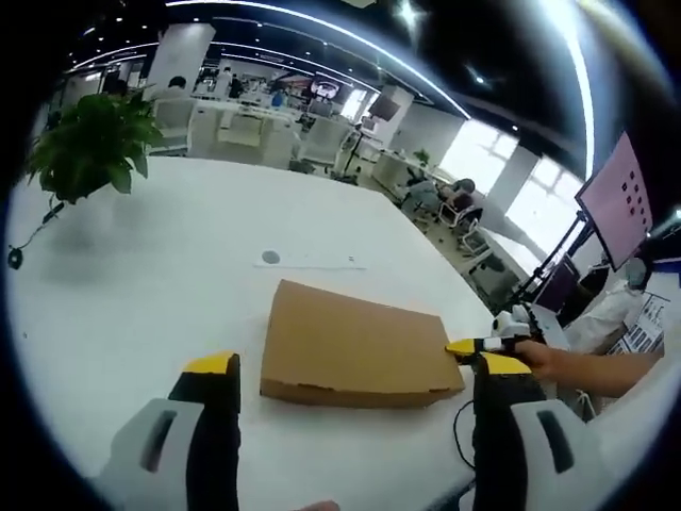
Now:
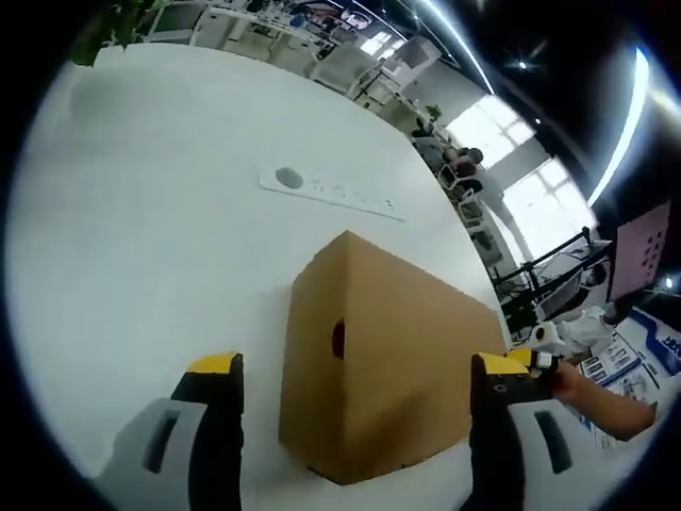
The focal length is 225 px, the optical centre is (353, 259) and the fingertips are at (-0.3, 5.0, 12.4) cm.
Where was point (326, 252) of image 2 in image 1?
[276, 298]
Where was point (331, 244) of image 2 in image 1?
[277, 291]
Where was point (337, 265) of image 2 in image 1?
[282, 304]
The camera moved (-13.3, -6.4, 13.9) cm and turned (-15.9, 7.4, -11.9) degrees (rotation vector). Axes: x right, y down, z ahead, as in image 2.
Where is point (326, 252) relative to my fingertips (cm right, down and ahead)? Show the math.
Same point in image 1: (276, 298)
Lens distortion: too large to triangulate
Depth by eye ≈ 16.6 cm
Right of the camera = (x − centre x) × depth ÷ focal length = (326 − 353) × 16.6 ÷ 225 = -2.0 cm
Down from the camera = (y − centre y) × depth ÷ focal length = (252 − 259) × 16.6 ÷ 225 = -0.5 cm
Offset = (right, down, depth) − fingertips = (-2.0, -0.5, 16.6) − (-0.3, 5.0, 12.4) = (-1.7, -5.5, 4.2) cm
Would closing now pinch that exact spot? no
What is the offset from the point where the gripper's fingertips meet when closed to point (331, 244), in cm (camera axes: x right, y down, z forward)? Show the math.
Same point in image 1: (277, 291)
Lens distortion: small
Without the rotation = (277, 291) rotated by (15.9, -7.4, 11.9) degrees = (243, 208)
Shift in x = 243 − 331 = -88 px
Pixels from centre = 243 − 353 = -110 px
Depth = (focal length × move right − pixels from centre × move ahead) ÷ shift = (225 × (-13.3) − (-110) × 13.9) ÷ (-88) = (-2992.5 − (-1529)) ÷ (-88) = -1463.5 ÷ (-88) = 16.6 cm
Right of the camera = (x − centre x) × depth ÷ focal length = (331 − 353) × 16.6 ÷ 225 = -1.6 cm
Down from the camera = (y − centre y) × depth ÷ focal length = (244 − 259) × 16.6 ÷ 225 = -1.1 cm
Offset = (right, down, depth) − fingertips = (-1.6, -1.1, 16.6) − (-0.3, 5.0, 12.4) = (-1.3, -6.1, 4.2) cm
Would closing now pinch that exact spot? no
